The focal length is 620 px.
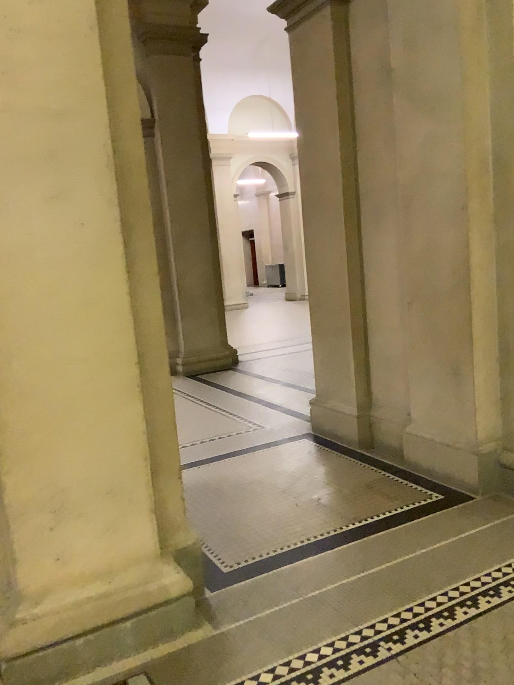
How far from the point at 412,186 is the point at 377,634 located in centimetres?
245

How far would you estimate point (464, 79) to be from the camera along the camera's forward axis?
10.4 feet

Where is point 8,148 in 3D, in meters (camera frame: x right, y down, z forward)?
(-0.83, -0.65, 2.05)

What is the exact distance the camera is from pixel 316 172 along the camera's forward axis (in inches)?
174

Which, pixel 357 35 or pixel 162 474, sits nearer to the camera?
pixel 162 474

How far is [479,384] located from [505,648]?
1.59 m

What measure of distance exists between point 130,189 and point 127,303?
1.55ft

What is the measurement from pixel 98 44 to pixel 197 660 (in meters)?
2.25

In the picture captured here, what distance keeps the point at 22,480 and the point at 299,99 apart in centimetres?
343

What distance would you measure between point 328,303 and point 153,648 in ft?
8.86

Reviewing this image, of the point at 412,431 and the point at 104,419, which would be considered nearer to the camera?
the point at 104,419

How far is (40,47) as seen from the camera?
2072 mm

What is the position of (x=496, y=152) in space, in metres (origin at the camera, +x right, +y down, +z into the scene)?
(1.27, -1.01, 3.27)

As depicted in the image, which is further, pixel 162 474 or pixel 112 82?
pixel 162 474

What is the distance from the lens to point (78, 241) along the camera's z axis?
2.19 m

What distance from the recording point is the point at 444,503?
11.0ft

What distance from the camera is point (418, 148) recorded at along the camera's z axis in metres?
3.52

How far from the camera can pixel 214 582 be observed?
274 centimetres

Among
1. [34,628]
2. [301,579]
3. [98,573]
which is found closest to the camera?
[34,628]

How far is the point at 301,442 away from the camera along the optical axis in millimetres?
4618

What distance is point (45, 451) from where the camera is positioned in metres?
2.20

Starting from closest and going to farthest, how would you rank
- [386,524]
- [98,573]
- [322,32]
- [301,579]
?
[98,573] < [301,579] < [386,524] < [322,32]

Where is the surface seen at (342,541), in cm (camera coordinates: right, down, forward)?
(42, 97, 301)
